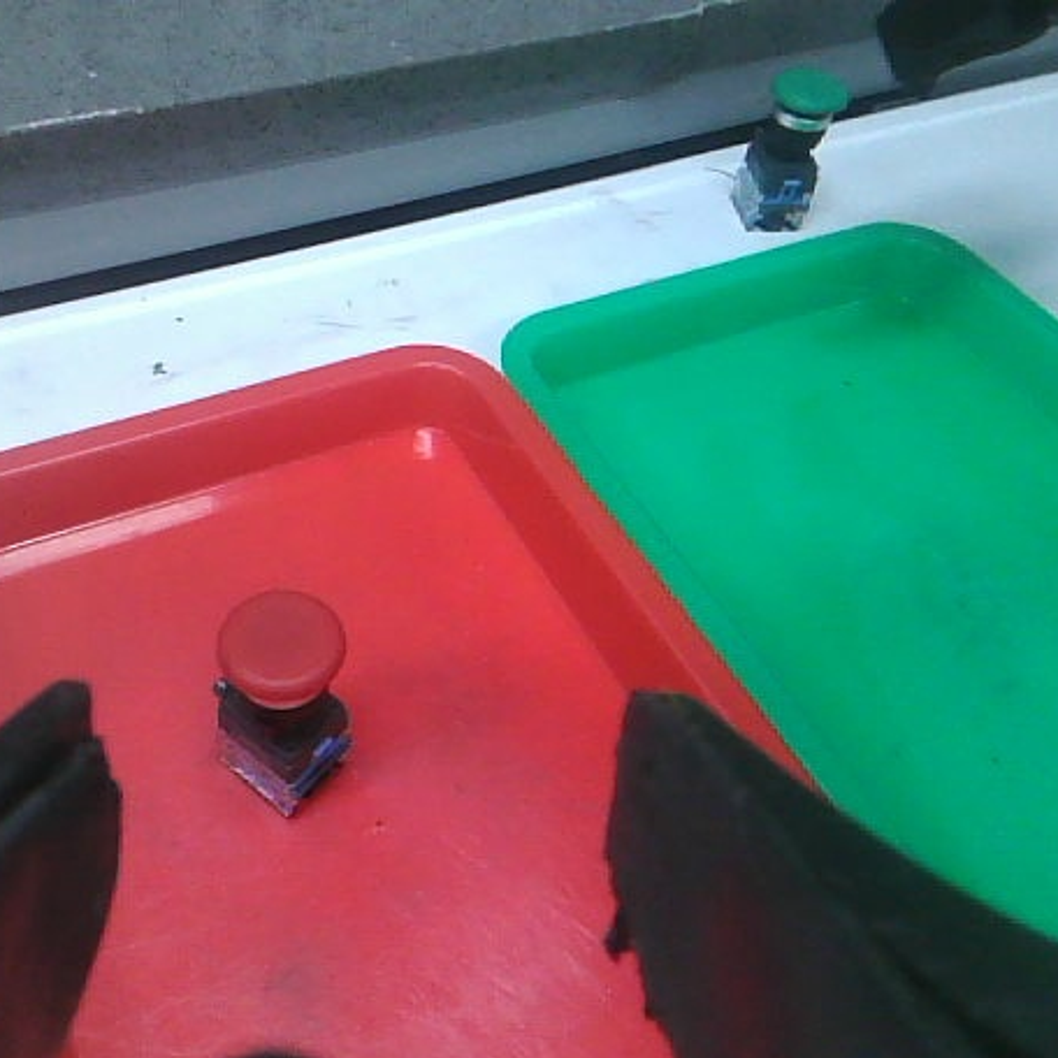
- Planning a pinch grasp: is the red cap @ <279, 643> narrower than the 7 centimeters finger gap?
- Yes.
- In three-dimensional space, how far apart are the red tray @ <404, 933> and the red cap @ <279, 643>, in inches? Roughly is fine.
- Estimated: 4 inches.
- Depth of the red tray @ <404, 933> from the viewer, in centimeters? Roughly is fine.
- It's roughly 36 centimeters from the lens.
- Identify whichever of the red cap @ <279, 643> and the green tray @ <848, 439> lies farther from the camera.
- The green tray is deeper.
